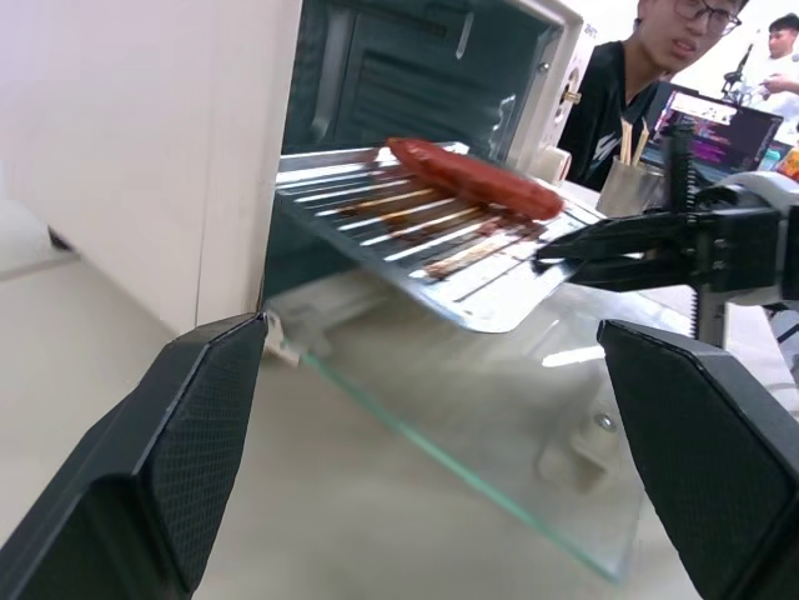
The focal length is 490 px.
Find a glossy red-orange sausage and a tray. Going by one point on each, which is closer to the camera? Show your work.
Glossy red-orange sausage: pixel (476, 180), depth ≈ 29.3 cm
Tray: pixel (458, 255), depth ≈ 22.5 cm
Compare the depths: 22.5 < 29.3
Closer: tray
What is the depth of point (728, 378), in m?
0.070
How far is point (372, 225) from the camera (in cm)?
22.6
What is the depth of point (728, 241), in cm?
21.7
